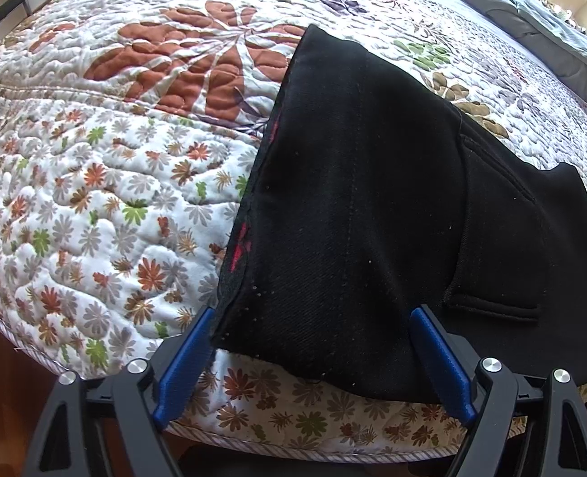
Camera-wise, the surface at (x=352, y=448) or the surface at (x=162, y=72), which is closer?
surface at (x=352, y=448)
Which sits closer to the camera, the surface at (x=350, y=184) or the surface at (x=446, y=65), in this frame?
surface at (x=350, y=184)
Camera distance of the surface at (x=504, y=226), in inches? Digits only.
4.8
